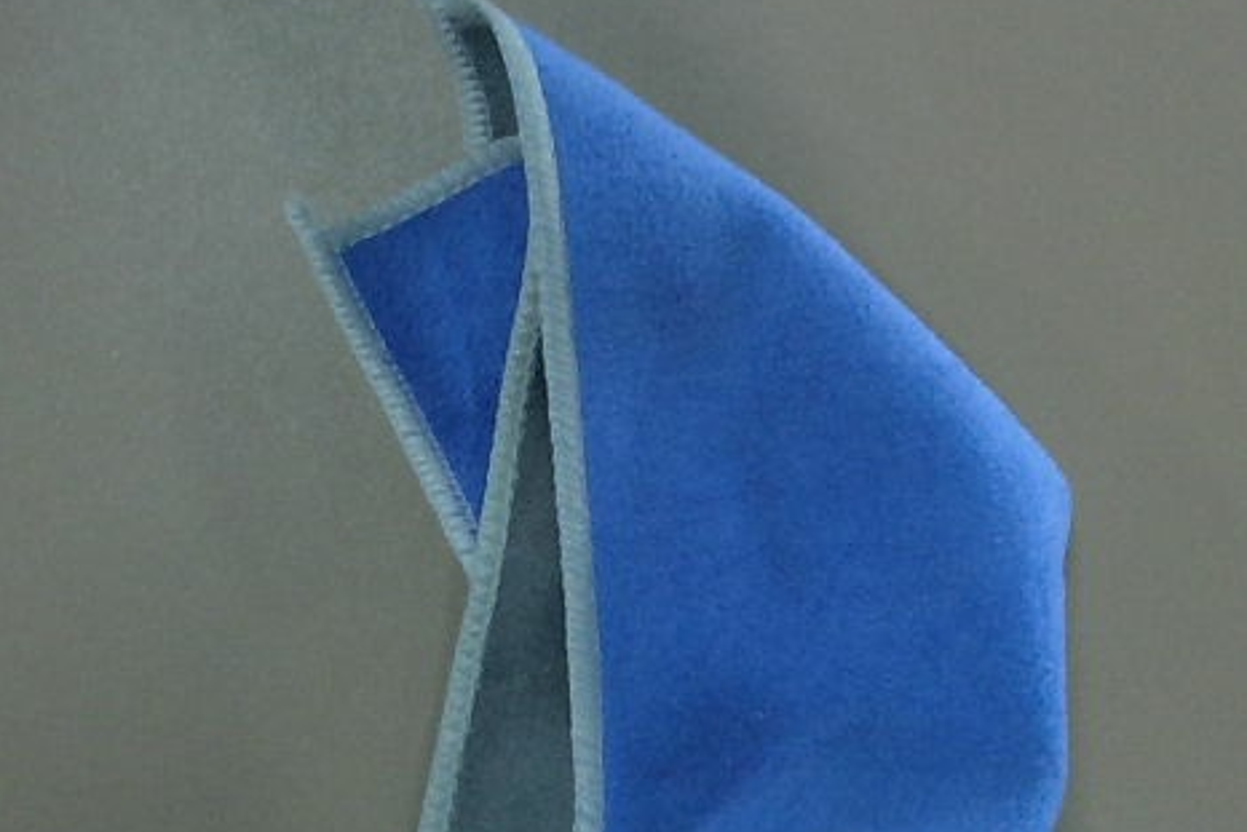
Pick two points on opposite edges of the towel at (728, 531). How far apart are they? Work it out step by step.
Real size ≈ 12.3 cm
Opposite edges: (465, 570), (1064, 482)
Size in pixels = √((1064 - 465)² + (570 - 482)²) = 605 px
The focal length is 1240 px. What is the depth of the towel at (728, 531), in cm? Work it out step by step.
Distance from the camera = focal length · real size / size in pixels = 1240 · 12.3 / 605 = 25.2 cm
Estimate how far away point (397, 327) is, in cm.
26.8
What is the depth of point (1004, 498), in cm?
24.2
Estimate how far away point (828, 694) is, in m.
0.26
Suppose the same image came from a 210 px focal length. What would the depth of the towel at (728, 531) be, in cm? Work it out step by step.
Distance from the camera = focal length · real size / size in pixels = 210 · 12.3 / 605 = 4.3 cm
